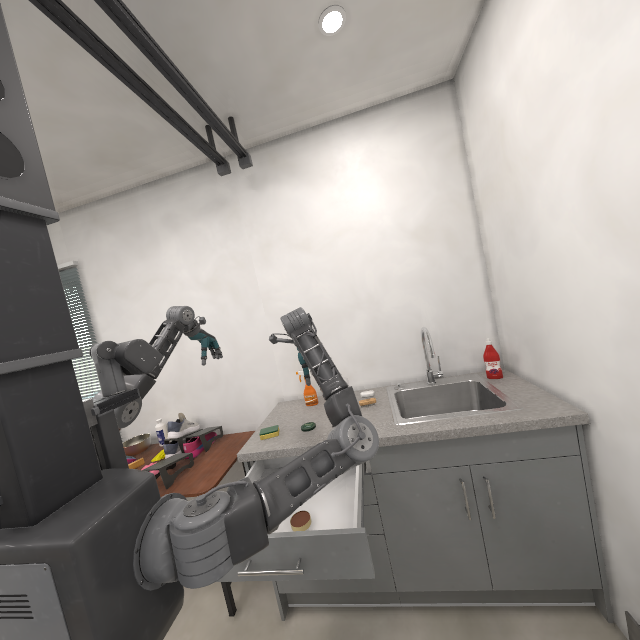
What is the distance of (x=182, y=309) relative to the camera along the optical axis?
0.959 metres

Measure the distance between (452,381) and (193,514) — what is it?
4.932 ft

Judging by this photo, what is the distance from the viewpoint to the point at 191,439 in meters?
1.733

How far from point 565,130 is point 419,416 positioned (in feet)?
4.580

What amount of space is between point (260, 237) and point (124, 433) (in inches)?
73.53

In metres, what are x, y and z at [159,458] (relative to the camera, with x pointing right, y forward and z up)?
(-1.044, 1.744, -0.901)

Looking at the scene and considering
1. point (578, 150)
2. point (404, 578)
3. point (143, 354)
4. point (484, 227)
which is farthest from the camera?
point (484, 227)

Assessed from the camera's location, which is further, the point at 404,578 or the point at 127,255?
the point at 127,255

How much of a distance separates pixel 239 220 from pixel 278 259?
37.4 centimetres

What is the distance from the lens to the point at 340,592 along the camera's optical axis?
4.199 ft

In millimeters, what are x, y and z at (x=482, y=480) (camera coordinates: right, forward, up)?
(680, 1122, -672)

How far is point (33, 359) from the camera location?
41.8 cm

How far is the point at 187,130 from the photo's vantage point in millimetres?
1228

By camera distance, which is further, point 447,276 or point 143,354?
point 447,276

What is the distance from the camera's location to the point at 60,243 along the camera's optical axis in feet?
6.704

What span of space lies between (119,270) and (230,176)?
3.552ft

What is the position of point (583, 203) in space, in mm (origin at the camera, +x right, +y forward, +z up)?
(827, 842, 366)

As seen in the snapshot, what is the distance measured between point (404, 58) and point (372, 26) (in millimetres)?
277

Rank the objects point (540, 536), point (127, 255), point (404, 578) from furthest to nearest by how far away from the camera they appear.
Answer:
point (127, 255) > point (404, 578) > point (540, 536)

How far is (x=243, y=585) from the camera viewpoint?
157.3 centimetres

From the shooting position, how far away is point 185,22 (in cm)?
95.9

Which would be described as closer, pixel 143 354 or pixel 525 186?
pixel 143 354

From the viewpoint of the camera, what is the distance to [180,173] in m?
1.831
